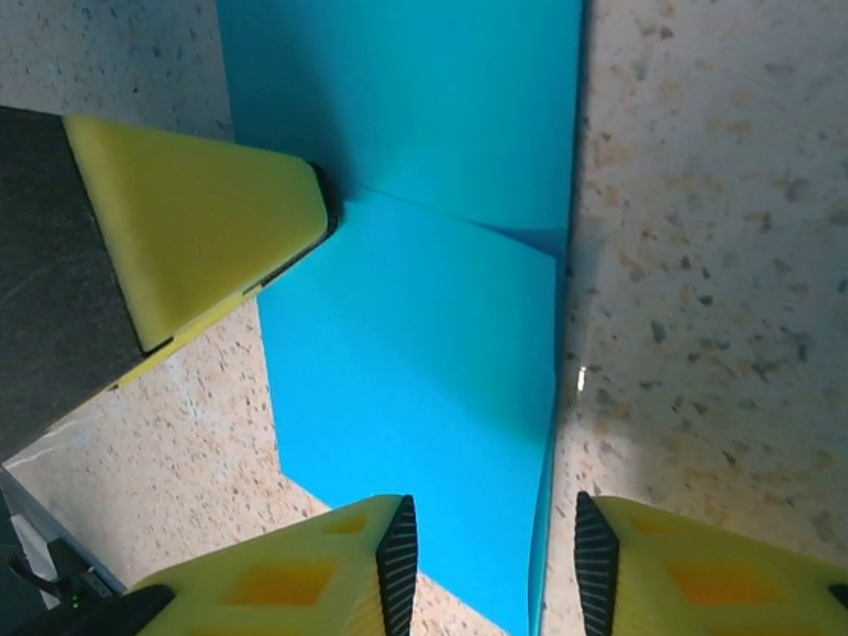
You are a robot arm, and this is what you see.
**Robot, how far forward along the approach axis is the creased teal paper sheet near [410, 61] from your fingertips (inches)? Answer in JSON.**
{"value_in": 1.6}

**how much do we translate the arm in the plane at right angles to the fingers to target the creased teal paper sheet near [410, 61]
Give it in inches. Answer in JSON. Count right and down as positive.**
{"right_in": -0.6, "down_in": -2.5}

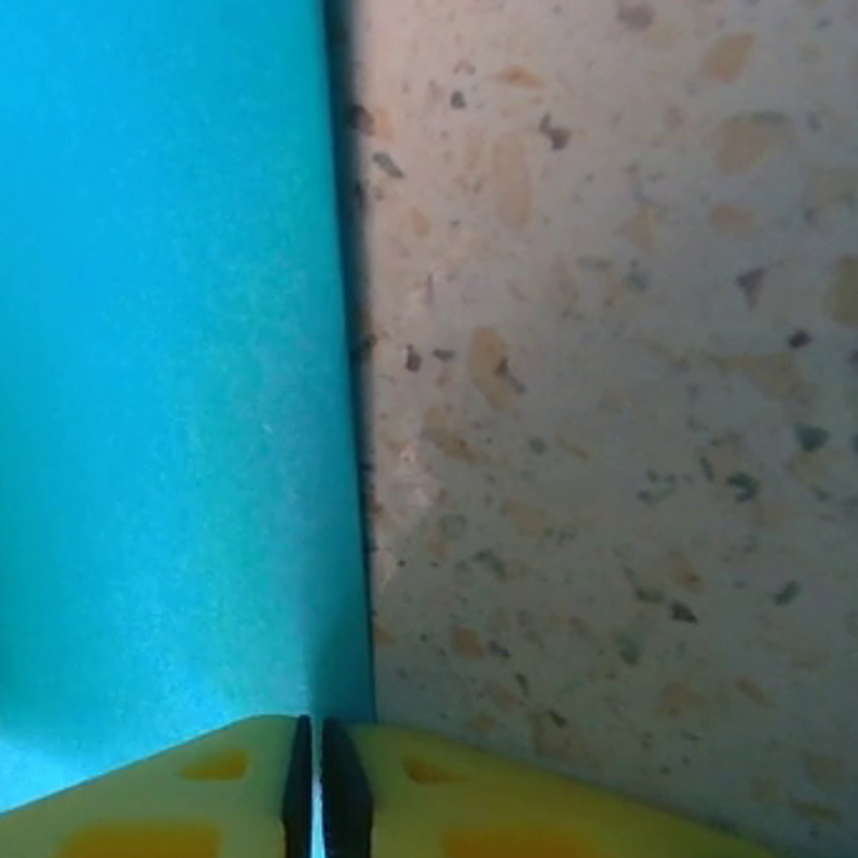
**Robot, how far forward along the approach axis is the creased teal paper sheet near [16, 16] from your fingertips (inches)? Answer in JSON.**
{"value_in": 1.0}

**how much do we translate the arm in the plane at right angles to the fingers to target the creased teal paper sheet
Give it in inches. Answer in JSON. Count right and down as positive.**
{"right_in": -1.1, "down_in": -2.5}

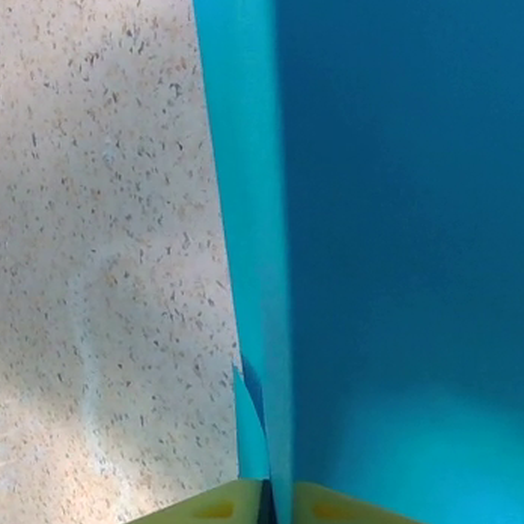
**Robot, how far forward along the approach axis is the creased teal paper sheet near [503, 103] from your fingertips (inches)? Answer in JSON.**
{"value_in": 1.1}

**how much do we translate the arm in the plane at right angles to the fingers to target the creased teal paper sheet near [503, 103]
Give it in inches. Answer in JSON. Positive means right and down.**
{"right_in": 1.5, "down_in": -2.3}

